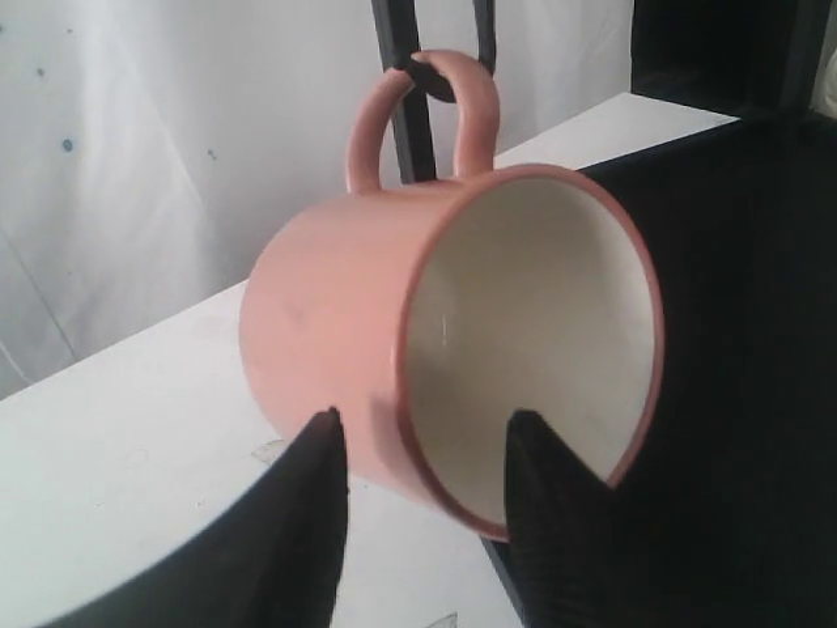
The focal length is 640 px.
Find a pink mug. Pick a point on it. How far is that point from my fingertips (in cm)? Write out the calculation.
Where the fingertips would meet: pixel (425, 456), depth ~ 12.0 cm
Pink mug: pixel (559, 327), depth ~ 18.5 cm
Forward = object depth - fingertip depth = 18.5 - 12.0 = 6.5 cm
Right of the fingertips ~ 3.9 cm
Down from the fingertips ~ -2.0 cm
Distance = sqrt(forward**2 + right**2 + down**2) = sqrt(6.5**2 + 3.9**2 + (-2.0)**2) = 7.8 cm
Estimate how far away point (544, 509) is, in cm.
10.3
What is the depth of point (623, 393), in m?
0.172
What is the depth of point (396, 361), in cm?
12.5
